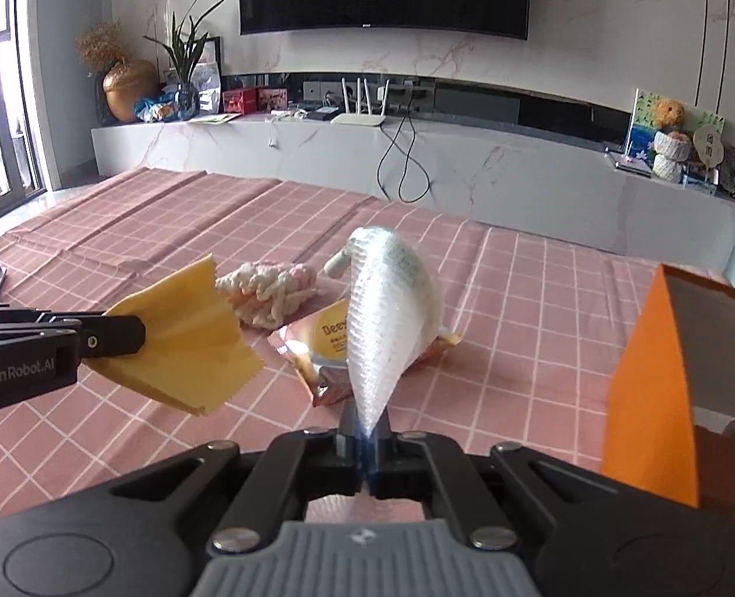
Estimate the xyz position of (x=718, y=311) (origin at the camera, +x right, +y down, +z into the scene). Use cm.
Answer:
(25.2, 0.7, 23.9)

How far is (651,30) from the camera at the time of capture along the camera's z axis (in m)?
1.097

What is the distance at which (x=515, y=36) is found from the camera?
125.1 centimetres

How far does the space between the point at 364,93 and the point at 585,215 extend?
0.964 meters

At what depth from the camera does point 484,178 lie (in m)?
1.430

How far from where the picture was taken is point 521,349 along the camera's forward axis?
1.159 ft

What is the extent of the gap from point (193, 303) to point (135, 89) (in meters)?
2.270

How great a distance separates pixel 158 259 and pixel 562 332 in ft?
1.463

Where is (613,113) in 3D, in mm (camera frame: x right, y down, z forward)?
(917, -700, 1342)

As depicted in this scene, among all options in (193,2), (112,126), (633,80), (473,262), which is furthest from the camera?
(112,126)

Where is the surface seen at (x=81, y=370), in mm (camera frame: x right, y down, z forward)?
(-250, 61, 319)

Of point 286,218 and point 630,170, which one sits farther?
point 630,170

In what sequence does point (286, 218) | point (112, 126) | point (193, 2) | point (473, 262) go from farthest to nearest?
point (112, 126), point (193, 2), point (286, 218), point (473, 262)

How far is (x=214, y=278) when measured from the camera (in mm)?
212

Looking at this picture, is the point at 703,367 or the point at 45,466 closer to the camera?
the point at 45,466

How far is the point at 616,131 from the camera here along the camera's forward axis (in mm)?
1373

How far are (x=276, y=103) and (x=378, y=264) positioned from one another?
1951 mm

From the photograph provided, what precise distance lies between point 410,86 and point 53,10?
2.067 metres

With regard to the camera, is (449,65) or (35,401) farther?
(449,65)

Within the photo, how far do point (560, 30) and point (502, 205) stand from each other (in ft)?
2.349

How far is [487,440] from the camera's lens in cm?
27.5

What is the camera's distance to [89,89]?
195.9 cm

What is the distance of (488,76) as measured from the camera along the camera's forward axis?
4.776 ft
